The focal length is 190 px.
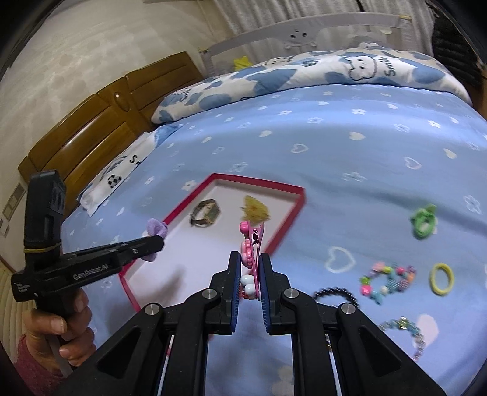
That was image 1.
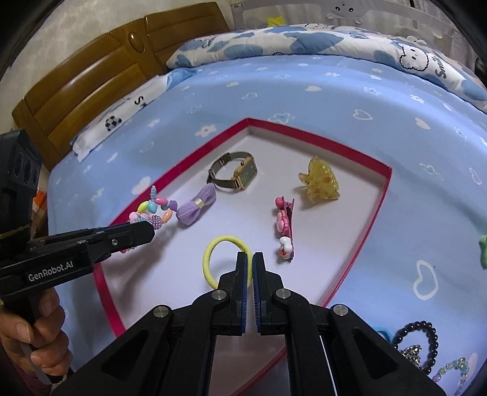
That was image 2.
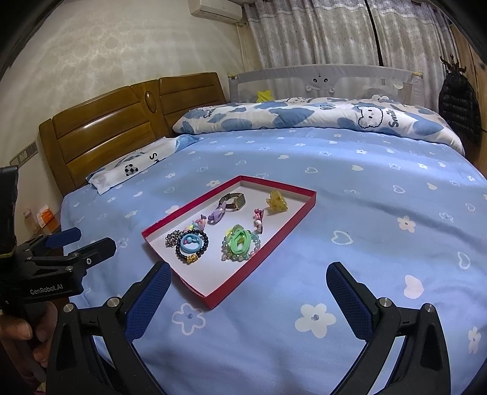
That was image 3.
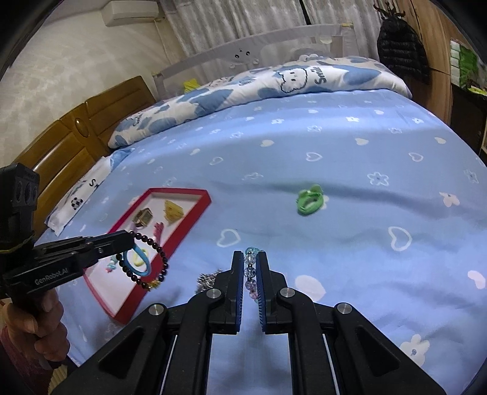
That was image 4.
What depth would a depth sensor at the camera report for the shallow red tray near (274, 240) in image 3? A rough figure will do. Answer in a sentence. From the lens, the shallow red tray near (274, 240) in image 3 is about 27 centimetres away.
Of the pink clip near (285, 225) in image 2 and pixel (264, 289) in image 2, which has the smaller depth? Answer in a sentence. Measured from the camera, the closer of the pink clip near (285, 225) in image 2 and pixel (264, 289) in image 2 is pixel (264, 289) in image 2.
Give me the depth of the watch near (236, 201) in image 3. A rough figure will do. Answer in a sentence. Along the camera's viewing axis, the watch near (236, 201) in image 3 is 38 centimetres out.
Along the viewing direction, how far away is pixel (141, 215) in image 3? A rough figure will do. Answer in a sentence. Pixel (141, 215) in image 3 has a depth from the camera of 44 centimetres.
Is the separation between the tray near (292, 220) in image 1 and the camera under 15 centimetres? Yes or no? No.
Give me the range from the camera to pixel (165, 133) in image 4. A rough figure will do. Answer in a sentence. The distance from the camera to pixel (165, 133) in image 4 is 96 centimetres.
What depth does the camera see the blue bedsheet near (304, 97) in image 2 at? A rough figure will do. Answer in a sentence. The image puts the blue bedsheet near (304, 97) in image 2 at a depth of 31 centimetres.
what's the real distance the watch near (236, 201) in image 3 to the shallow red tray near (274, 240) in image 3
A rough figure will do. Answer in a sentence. The vector from the watch near (236, 201) in image 3 to the shallow red tray near (274, 240) in image 3 has a length of 14 centimetres.
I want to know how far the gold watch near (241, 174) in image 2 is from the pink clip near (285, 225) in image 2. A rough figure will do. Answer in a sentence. The distance of the gold watch near (241, 174) in image 2 from the pink clip near (285, 225) in image 2 is about 8 centimetres.
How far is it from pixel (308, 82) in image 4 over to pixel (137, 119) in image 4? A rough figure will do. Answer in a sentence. The 3D distance between pixel (308, 82) in image 4 and pixel (137, 119) in image 4 comes to 121 centimetres.
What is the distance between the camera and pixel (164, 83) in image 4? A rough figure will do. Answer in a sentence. The distance between the lens and pixel (164, 83) in image 4 is 147 centimetres.
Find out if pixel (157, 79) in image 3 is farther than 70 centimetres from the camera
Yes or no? Yes.
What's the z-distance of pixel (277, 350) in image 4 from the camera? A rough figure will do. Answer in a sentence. The z-distance from the camera to pixel (277, 350) in image 4 is 14 centimetres.
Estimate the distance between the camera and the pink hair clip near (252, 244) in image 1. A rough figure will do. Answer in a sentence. The camera is separated from the pink hair clip near (252, 244) in image 1 by 13 centimetres.
